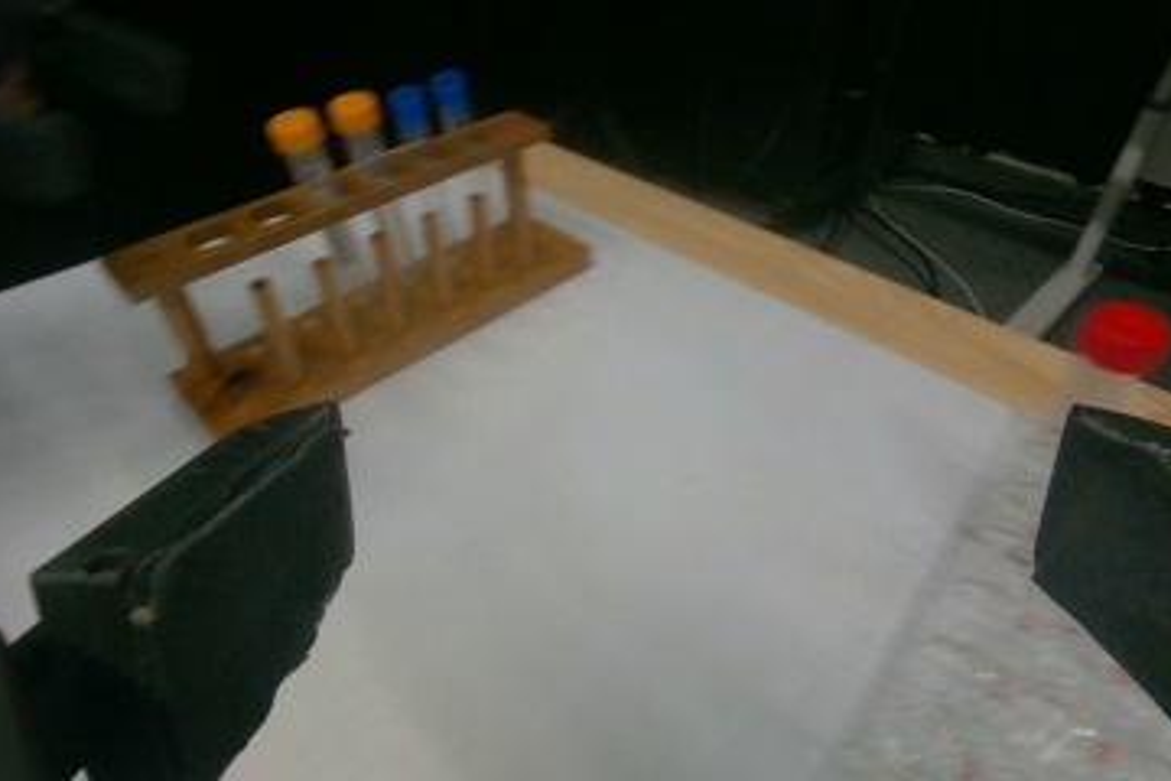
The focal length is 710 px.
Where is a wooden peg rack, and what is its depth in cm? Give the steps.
Position in the image: (326, 349)
Opposite edges: (179, 343), (527, 216)
Span in pixels = √((527 − 179)² + (343 − 216)²) = 370 px
Actual span ≈ 19.4 cm
Depth = focal length × actual span / span in pixels = 710 × 19.4 / 370 = 37.2 cm
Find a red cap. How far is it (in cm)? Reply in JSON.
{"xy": [1127, 336], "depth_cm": 19.7}
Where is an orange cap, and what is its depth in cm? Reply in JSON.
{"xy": [294, 128], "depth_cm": 32.1}
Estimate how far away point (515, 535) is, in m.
0.304
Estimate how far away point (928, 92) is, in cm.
193.4
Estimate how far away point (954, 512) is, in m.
0.310
